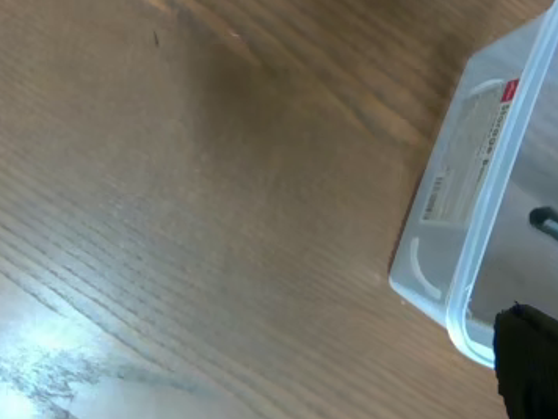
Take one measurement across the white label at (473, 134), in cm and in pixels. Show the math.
Actual span ≈ 7.4 cm
Opposite edges: (442, 222), (492, 85)
Span in the image = √((492 − 442)² + (222 − 85)²) = 146 px
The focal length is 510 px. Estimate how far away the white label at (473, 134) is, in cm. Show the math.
Depth = focal length × actual span / span in the image = 510 × 7.4 / 146 = 25.8 cm
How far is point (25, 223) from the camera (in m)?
0.29
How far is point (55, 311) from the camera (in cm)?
28.6
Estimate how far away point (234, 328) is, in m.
0.30
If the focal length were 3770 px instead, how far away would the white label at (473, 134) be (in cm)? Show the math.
Depth = focal length × actual span / span in the image = 3770 × 7.4 / 146 = 191.1 cm
